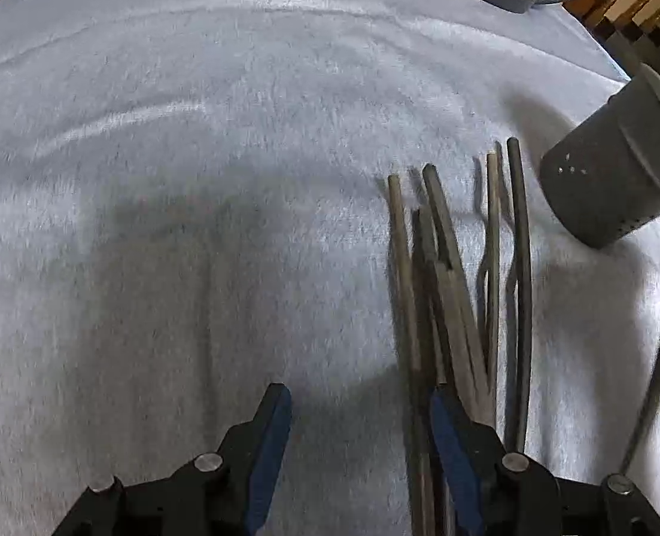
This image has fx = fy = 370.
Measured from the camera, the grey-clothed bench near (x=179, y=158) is 149 mm away.
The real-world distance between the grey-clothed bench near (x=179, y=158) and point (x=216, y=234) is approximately 43 mm.
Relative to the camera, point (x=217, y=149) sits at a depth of 155 mm.
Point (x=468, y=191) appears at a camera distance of 178 mm.
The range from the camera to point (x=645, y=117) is 117 mm.
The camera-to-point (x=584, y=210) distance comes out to 174 mm.
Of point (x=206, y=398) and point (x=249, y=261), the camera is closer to point (x=206, y=398).
